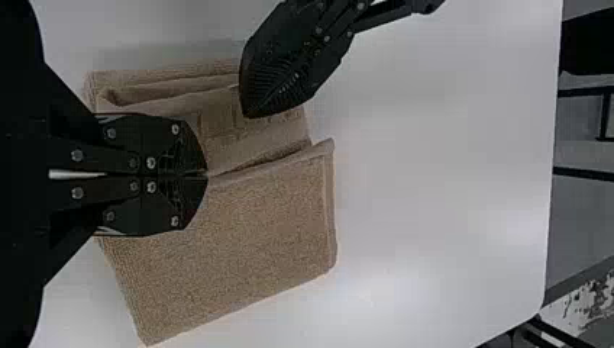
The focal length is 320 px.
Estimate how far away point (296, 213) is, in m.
0.300
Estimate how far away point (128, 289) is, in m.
0.244
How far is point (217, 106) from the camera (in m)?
0.252
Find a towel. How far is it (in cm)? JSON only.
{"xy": [254, 247], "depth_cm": 28.6}
